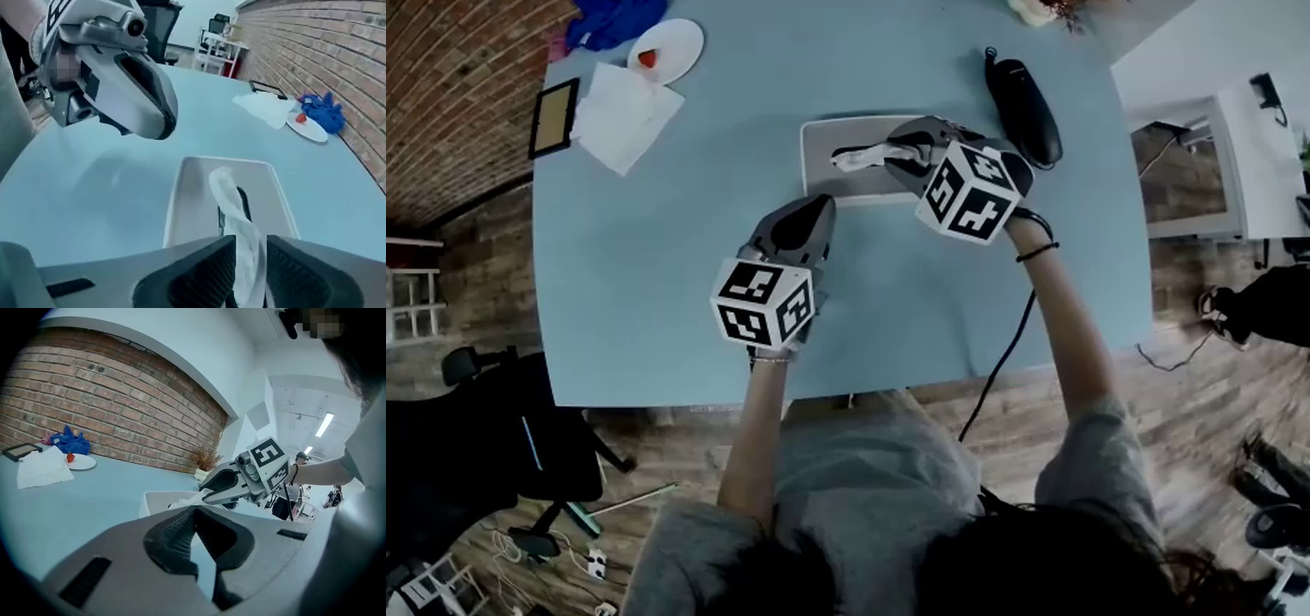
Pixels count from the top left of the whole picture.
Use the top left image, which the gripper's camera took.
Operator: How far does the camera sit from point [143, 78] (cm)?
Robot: Roughly 17.4 centimeters.
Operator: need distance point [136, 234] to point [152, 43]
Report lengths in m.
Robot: That's roughly 1.243 meters.
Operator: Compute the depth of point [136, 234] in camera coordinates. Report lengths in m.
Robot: It's roughly 0.194 meters from the lens.
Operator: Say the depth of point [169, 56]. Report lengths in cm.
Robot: It's about 104.3 centimeters away.
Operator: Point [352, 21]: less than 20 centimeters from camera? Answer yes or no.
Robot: No.
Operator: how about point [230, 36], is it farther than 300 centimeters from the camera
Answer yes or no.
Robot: No.
